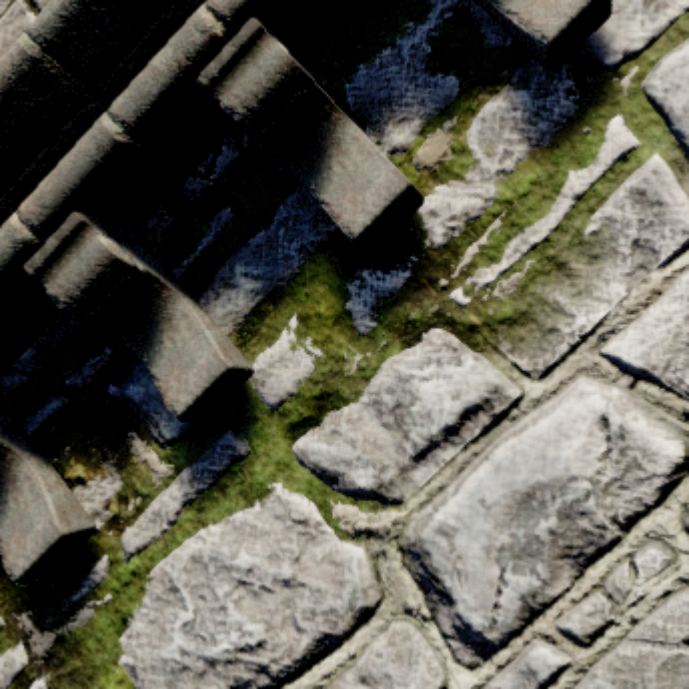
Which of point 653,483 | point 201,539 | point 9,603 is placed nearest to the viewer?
point 653,483

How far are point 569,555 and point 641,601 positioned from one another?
0.30m

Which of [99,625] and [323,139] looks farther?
[99,625]

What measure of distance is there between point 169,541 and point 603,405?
190 cm

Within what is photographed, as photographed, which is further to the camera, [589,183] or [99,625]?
[99,625]

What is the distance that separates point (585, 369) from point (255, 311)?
1381 millimetres

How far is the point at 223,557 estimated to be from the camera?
2782 mm

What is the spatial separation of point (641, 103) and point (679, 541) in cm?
164

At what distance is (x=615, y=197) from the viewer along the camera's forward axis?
7.52 feet

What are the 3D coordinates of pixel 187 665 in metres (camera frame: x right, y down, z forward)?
(-0.63, 1.35, 2.81)

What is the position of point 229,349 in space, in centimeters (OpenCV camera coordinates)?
(-44, 2, 275)

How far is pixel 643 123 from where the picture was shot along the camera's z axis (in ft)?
7.45

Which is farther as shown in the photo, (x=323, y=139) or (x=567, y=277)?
(x=323, y=139)

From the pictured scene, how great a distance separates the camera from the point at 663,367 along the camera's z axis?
2188 millimetres

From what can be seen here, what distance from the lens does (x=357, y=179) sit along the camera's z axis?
253 centimetres

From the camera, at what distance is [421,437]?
2.51m

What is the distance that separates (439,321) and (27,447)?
6.29ft

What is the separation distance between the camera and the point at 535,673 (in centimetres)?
228

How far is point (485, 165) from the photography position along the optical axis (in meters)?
2.48

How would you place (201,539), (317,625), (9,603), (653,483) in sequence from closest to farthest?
1. (653,483)
2. (317,625)
3. (201,539)
4. (9,603)

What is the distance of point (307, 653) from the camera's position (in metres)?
2.62

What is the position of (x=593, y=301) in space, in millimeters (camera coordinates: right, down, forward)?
(947, -163, 2296)

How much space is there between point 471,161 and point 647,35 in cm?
81
